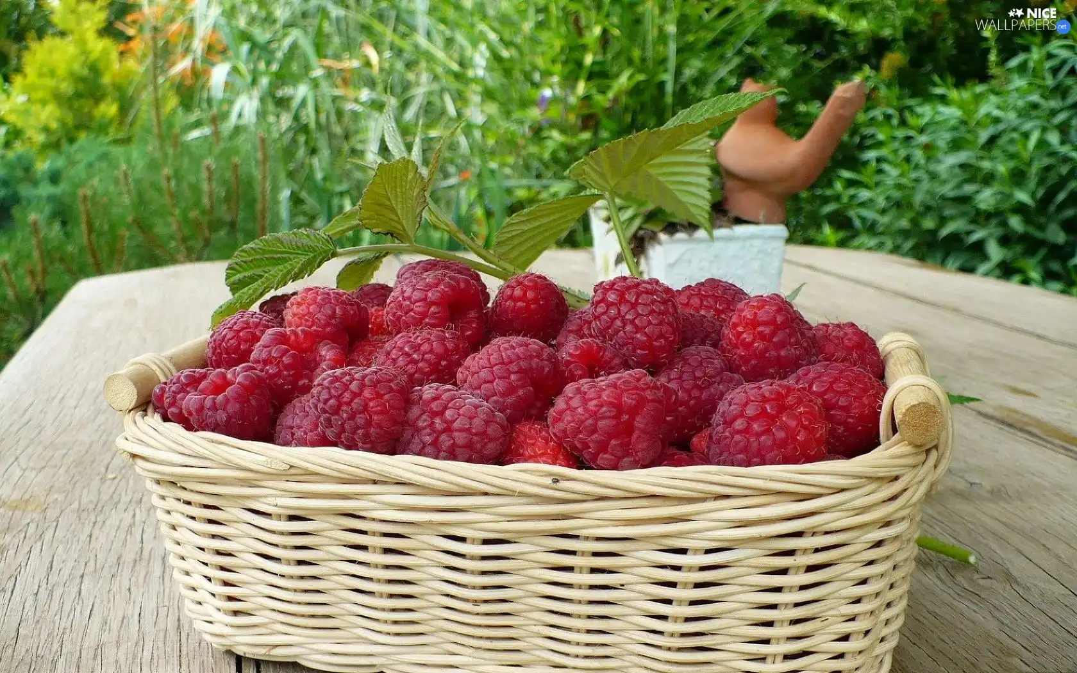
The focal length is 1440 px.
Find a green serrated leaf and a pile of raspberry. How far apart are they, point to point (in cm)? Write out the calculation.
Green serrated leaf: pixel (657, 141), depth ≈ 36.0 cm
Pile of raspberry: pixel (535, 373), depth ≈ 32.2 cm
Gap in the image plane ≈ 6.5 cm
Depth gap = 36.0 - 32.2 = 3.8 cm
Distance = √(gap in the image plane² + depth gap²) = √(6.5² + 3.8²) = 7.5 cm
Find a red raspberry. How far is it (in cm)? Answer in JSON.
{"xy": [767, 427], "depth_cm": 29.9}
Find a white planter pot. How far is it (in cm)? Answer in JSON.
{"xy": [699, 255], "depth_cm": 58.3}
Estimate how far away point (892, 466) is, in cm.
29.2
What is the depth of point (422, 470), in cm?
29.1
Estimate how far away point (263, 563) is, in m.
0.316
